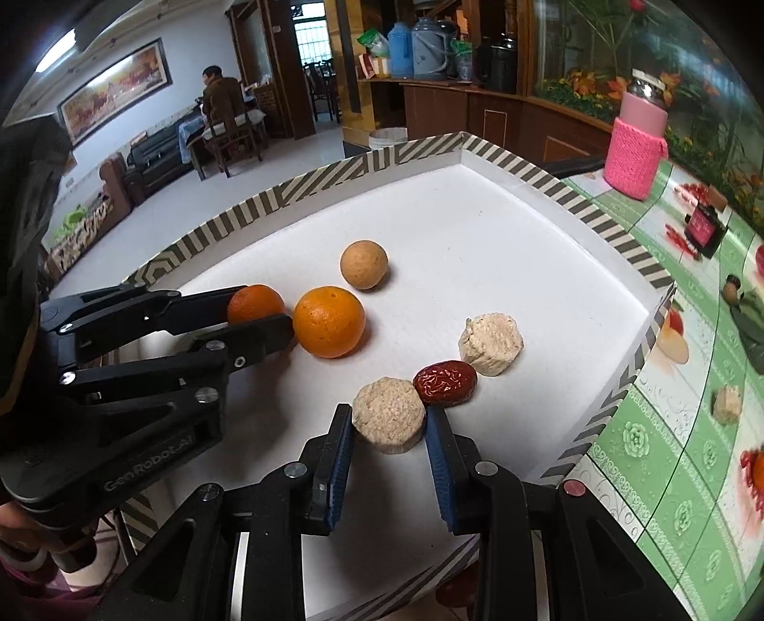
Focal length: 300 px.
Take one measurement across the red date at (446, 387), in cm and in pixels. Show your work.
Actual span ≈ 2.0 cm
Edges: (440, 362), (451, 406)
Span in the image = √((451 − 440)² + (406 − 362)²) = 45 px
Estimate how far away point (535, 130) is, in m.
0.90
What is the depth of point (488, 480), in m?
0.07
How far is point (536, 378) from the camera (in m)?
0.13
